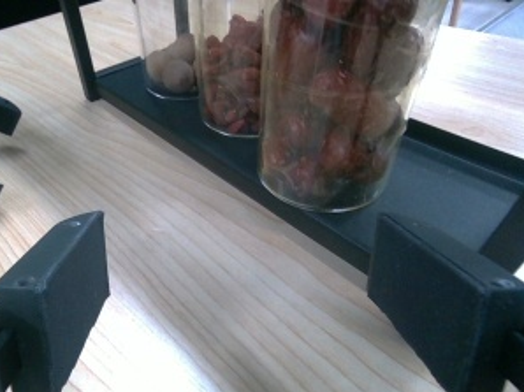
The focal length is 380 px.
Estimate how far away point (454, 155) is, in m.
0.20
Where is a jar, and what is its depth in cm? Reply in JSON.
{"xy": [349, 48], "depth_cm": 12.9}
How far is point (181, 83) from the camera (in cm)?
26.2
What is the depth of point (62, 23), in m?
0.48
